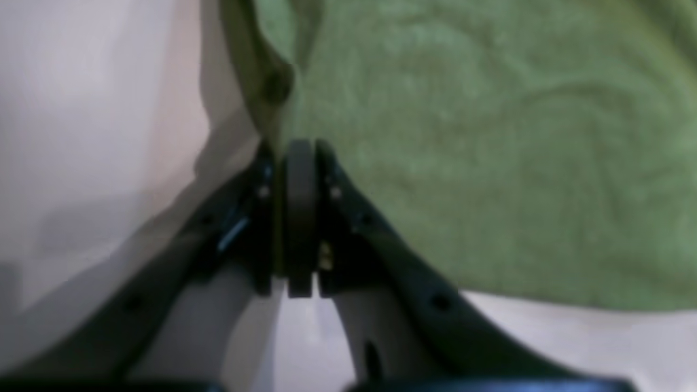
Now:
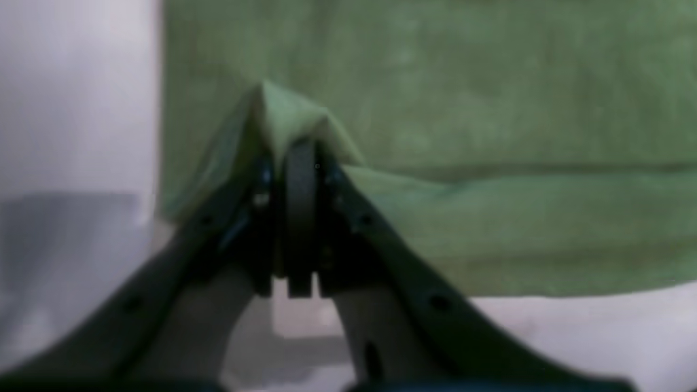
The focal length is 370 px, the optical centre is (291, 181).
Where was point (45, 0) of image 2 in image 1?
out of view
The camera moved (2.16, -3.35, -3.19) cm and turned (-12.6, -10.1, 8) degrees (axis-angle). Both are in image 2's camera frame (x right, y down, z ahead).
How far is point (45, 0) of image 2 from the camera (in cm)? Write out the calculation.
Same point in image 1: out of view, so can't triangulate
Depth by eye ≈ 11.8 cm
